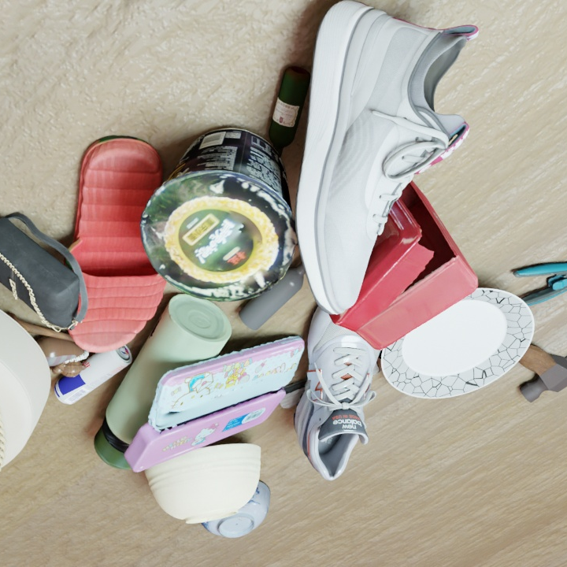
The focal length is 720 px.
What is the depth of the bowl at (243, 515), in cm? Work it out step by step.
Opposite edges: (209, 531), (269, 488)
Real size ≈ 10.6 cm
Size in the image = √((269 − 209)² + (531 − 488)²) = 74 px
Depth = focal length × real size ÷ size in the image = 720 × 10.6 ÷ 74 = 103.1 cm
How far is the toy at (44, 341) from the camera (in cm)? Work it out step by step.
Opposite edges: (11, 314), (78, 374)
Real size ≈ 9.8 cm
Size in the image = √((78 − 11)² + (374 − 314)²) = 90 px
Depth = focal length × real size ÷ size in the image = 720 × 9.8 ÷ 90 = 78.4 cm
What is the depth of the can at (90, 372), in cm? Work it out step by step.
Opposite edges: (56, 397), (128, 348)
Real size ≈ 9.9 cm
Size in the image = √((128 − 56)² + (397 − 348)²) = 87 px
Depth = focal length × real size ÷ size in the image = 720 × 9.9 ÷ 87 = 81.9 cm
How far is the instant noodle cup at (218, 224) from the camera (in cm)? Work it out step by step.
Opposite edges: (219, 128), (219, 301)
Real size ≈ 15.7 cm
Size in the image = 301 − 128 = 173 px
Depth = focal length × real size ÷ size in the image = 720 × 15.7 ÷ 173 = 65.3 cm
